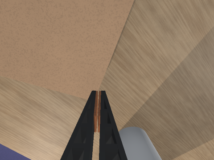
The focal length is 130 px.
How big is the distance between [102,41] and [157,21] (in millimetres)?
72

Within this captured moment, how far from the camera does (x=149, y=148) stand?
198 millimetres

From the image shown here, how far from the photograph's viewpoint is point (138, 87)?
20.2cm

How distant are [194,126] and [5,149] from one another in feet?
6.63

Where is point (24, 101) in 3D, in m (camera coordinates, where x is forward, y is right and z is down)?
(0.202, -0.131, 0.033)

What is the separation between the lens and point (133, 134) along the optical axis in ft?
0.72

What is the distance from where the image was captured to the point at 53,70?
0.507ft

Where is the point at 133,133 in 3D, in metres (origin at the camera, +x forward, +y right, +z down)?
(0.223, 0.043, 0.088)

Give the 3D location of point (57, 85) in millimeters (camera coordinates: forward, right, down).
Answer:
(164, -62, 7)

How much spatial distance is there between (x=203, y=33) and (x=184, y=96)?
92 mm

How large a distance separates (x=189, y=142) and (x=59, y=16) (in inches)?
11.98

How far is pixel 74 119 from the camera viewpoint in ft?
0.74

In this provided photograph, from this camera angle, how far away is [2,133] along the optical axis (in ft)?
0.76

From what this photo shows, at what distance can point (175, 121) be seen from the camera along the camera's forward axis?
23.7 centimetres

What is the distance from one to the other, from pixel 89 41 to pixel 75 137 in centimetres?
10.0

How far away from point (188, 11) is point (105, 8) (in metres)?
0.10

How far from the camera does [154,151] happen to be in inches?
7.84

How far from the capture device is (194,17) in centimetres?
16.2
